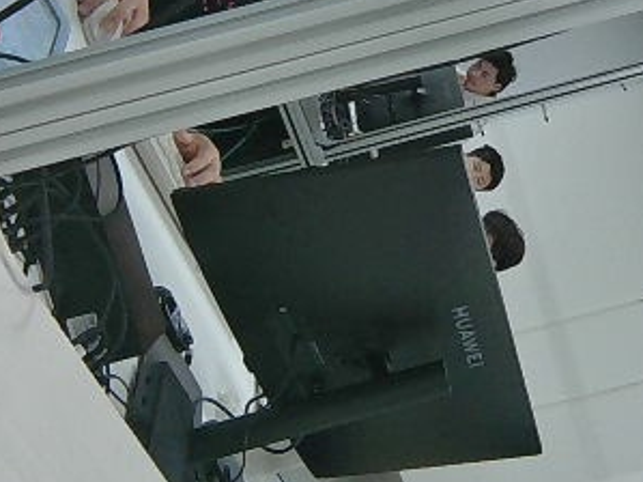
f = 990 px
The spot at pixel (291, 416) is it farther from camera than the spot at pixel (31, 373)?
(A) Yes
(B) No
A
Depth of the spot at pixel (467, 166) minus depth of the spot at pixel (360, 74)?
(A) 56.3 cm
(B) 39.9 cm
B
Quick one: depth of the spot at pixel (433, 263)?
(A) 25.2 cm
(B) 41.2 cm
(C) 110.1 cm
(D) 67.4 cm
C
